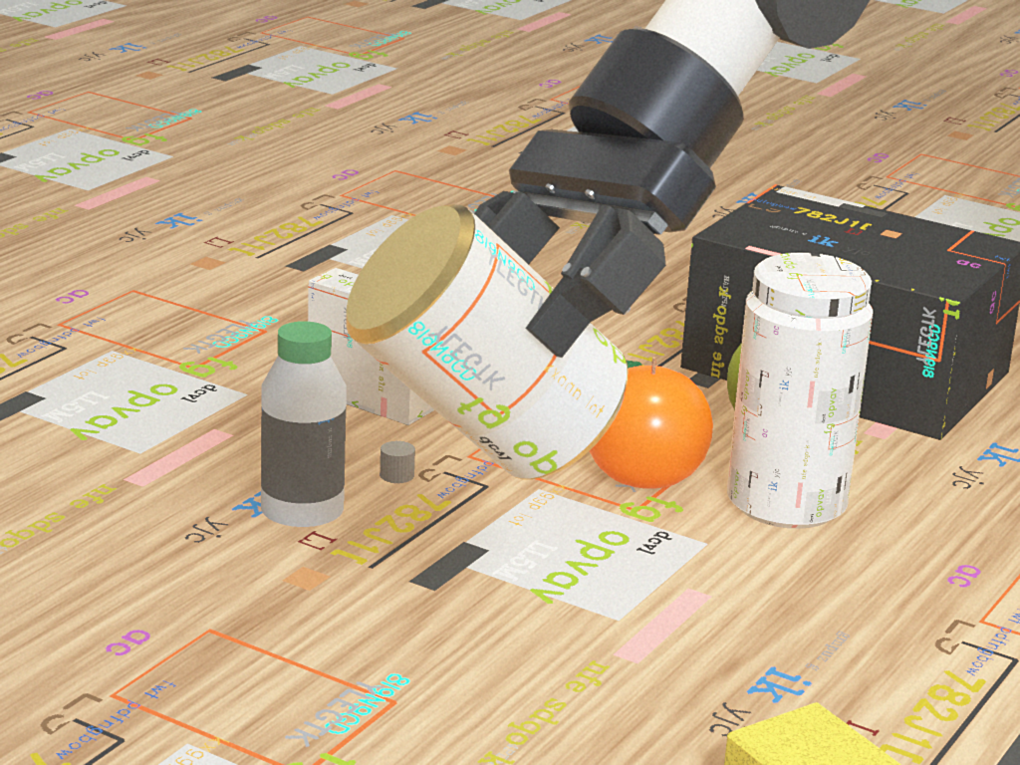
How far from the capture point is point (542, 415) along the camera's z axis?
0.949m

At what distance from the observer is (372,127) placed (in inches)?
75.58

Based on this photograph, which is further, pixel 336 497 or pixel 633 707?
pixel 336 497

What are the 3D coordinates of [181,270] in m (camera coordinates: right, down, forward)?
(-0.237, -0.081, 1.602)

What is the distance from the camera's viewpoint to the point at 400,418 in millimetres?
1389

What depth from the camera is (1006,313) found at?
1465mm

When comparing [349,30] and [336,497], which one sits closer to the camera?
[336,497]

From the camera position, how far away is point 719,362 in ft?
4.828

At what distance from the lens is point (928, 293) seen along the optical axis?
1.379m

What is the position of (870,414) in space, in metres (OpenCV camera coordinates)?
(0.231, 0.021, 1.427)

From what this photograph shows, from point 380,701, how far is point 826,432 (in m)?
0.318

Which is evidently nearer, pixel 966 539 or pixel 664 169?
pixel 664 169

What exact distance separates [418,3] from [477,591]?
3.956 ft

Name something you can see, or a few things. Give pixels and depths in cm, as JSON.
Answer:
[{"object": "can", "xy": [480, 345], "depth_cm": 92.7}, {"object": "bottle", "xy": [303, 429], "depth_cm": 123.6}]

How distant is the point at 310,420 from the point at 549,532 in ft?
0.500

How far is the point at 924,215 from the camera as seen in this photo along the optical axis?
5.866 ft

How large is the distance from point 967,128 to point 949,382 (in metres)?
0.668

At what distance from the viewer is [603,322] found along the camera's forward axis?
1555mm
